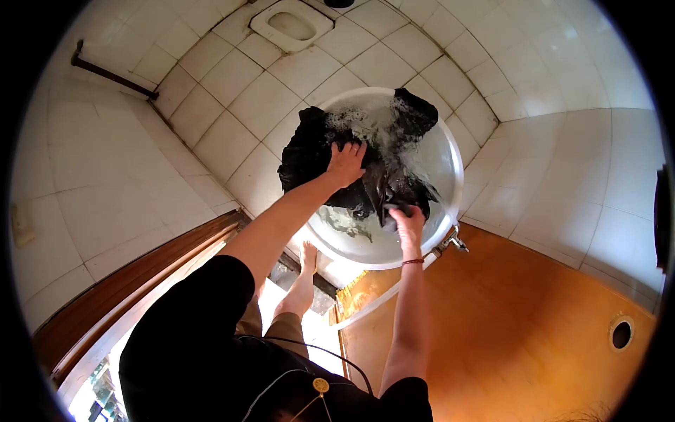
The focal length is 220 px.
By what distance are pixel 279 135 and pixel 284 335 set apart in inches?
34.68

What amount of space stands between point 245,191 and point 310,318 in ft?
2.539

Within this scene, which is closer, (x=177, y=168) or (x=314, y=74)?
(x=177, y=168)

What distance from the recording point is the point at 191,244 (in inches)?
19.75

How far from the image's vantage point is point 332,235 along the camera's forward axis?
60.3 cm

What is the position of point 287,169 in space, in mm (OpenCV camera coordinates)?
(-131, -120, 509)

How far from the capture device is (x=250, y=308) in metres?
0.554

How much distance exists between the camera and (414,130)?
1.776ft

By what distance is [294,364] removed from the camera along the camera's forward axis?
0.261m

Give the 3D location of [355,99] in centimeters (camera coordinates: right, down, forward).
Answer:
(3.6, -30.7, 49.7)

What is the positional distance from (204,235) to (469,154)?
4.479 feet

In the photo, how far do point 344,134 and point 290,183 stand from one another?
186mm

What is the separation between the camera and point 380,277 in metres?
0.880

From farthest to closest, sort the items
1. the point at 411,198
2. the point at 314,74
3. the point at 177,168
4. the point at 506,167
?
the point at 314,74, the point at 506,167, the point at 177,168, the point at 411,198

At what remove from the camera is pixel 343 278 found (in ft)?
3.679

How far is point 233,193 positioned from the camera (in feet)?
3.369

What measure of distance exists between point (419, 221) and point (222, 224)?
683 mm

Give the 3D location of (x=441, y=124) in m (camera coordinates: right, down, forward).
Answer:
(0.287, -0.272, 0.534)

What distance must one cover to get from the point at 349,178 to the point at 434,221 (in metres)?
0.329

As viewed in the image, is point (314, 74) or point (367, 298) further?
point (314, 74)

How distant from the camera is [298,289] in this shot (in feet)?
2.521

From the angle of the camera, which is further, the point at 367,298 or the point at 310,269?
the point at 310,269

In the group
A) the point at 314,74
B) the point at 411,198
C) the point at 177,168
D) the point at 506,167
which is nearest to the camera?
the point at 411,198
